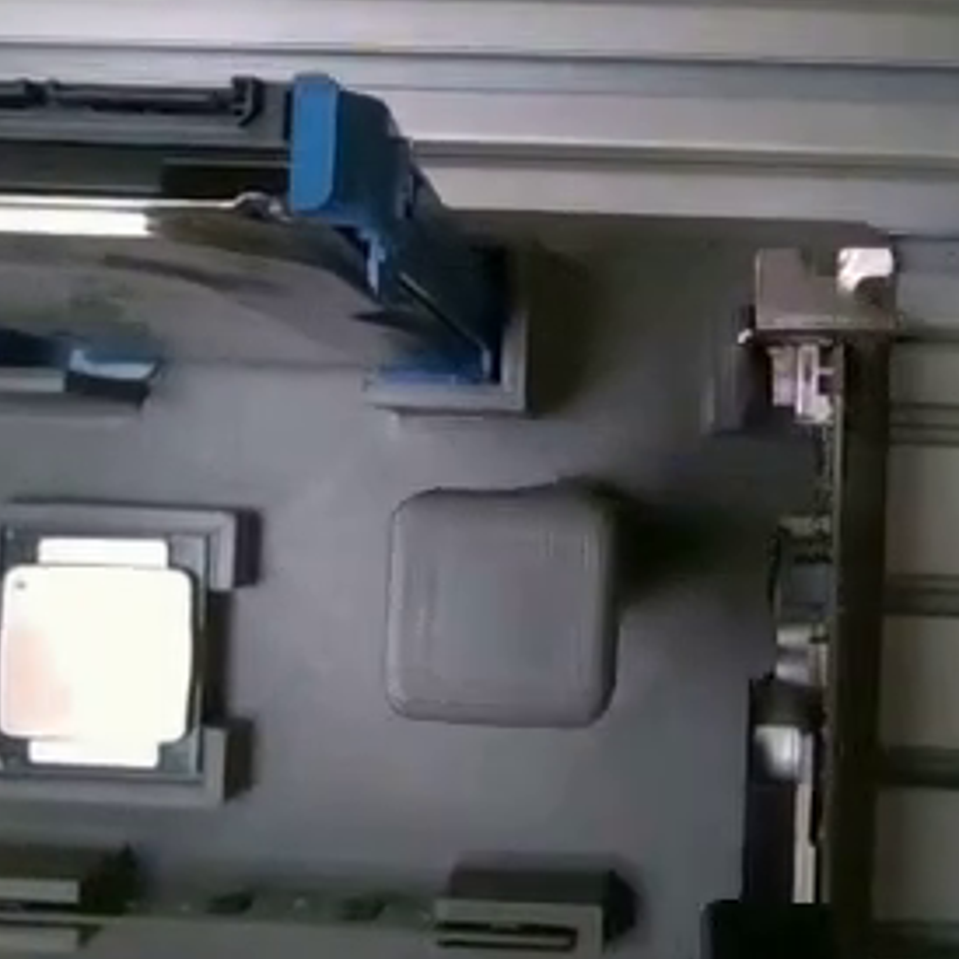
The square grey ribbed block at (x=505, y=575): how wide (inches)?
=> Approximately 1.1 inches
